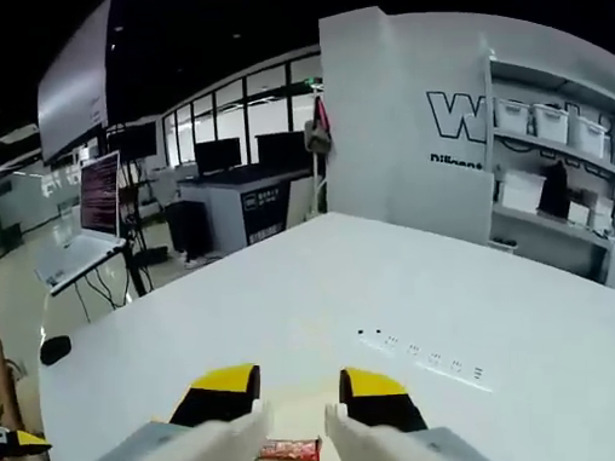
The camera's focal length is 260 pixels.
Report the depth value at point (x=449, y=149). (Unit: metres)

About 2.069m

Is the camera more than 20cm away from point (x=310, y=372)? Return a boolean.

True

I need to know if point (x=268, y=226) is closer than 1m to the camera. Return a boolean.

False

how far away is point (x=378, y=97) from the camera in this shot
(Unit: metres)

About 2.179m

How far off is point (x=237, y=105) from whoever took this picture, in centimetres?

About 400.5cm

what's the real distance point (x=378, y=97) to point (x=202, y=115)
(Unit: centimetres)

About 376.7cm

